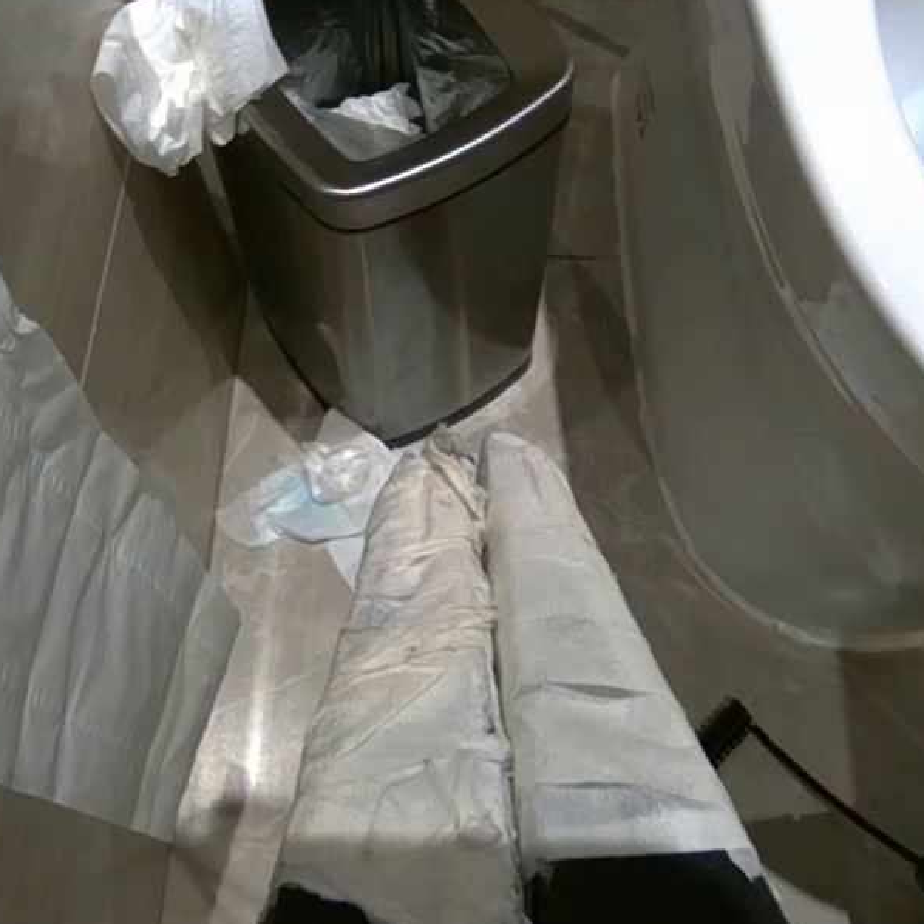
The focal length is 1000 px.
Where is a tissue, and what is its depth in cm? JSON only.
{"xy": [184, 68], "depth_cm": 54.3}
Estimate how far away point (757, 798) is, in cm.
68.2
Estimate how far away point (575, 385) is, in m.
0.833
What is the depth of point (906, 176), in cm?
36.8
